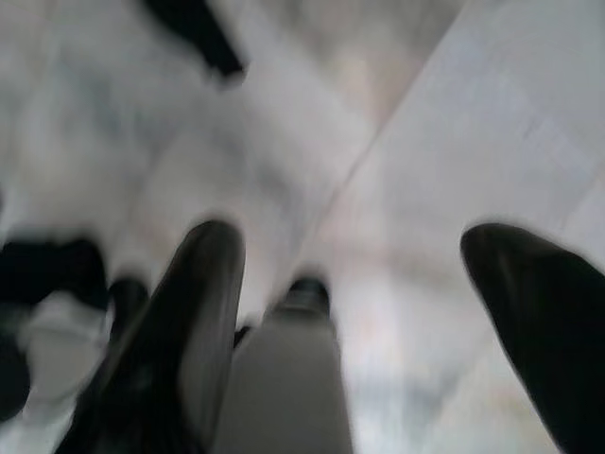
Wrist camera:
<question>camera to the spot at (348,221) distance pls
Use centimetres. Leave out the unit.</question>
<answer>61.1</answer>
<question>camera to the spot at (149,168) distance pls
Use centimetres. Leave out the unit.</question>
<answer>63.4</answer>
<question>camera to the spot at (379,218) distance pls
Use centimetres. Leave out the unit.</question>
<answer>60.8</answer>
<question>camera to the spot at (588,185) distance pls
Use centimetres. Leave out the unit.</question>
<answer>59.2</answer>
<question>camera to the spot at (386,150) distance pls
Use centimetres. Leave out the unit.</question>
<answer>60.8</answer>
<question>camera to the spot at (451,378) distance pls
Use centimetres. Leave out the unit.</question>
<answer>59.7</answer>
